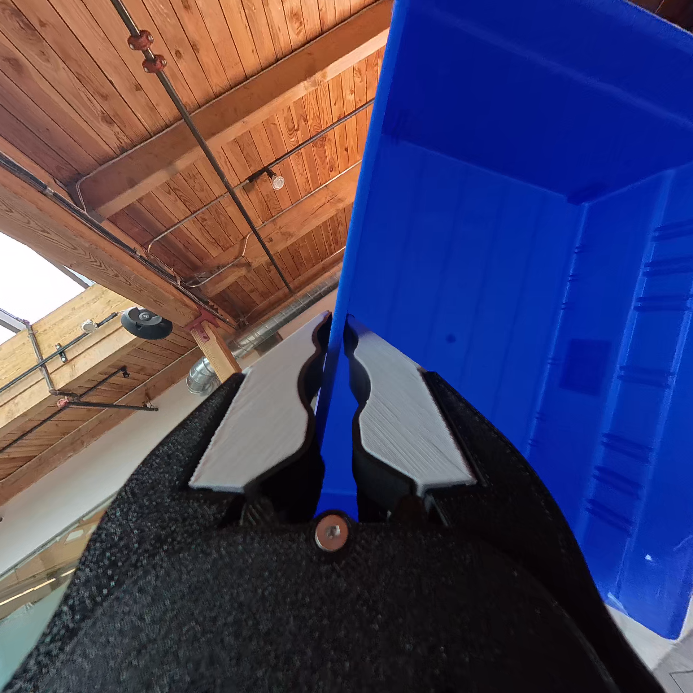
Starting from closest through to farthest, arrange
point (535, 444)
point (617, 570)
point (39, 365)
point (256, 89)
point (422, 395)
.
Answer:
point (422, 395), point (617, 570), point (535, 444), point (256, 89), point (39, 365)

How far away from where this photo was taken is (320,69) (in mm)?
2013

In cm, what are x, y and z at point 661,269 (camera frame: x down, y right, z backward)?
(-4.8, 19.5, -18.0)

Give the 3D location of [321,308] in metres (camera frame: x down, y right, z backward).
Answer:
(-0.555, -0.365, -4.236)

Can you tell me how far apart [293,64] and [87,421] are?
4.874 meters

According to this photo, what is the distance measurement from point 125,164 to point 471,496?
2.691 meters

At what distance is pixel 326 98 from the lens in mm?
2478

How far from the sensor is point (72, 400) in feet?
9.692

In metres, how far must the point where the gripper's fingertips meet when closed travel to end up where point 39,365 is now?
4.095

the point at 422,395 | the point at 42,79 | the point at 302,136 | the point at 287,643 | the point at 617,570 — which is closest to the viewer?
the point at 287,643

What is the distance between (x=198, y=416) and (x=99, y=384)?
4.688 m

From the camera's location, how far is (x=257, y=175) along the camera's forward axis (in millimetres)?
2608

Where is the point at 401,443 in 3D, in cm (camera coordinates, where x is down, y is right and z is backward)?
(2.4, 1.4, -7.3)

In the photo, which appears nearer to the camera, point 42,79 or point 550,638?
point 550,638

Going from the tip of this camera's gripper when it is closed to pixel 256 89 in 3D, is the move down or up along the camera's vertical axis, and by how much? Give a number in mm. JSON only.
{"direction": "up", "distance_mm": 1754}

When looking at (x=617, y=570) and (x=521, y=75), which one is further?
(x=617, y=570)

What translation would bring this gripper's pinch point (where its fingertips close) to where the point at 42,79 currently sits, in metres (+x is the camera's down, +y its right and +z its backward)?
(-1.368, -1.575, -1.355)

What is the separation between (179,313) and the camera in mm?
2644

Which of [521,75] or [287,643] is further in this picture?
[521,75]

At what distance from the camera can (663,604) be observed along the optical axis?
15.9cm

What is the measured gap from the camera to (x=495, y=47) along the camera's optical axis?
139mm

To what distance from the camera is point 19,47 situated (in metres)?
1.388

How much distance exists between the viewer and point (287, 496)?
0.069 metres

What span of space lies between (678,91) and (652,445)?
186 mm

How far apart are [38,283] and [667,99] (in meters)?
4.180

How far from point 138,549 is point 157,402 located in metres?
4.905

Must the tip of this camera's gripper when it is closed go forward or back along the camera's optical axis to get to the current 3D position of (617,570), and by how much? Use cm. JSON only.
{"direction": "forward", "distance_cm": 2.4}
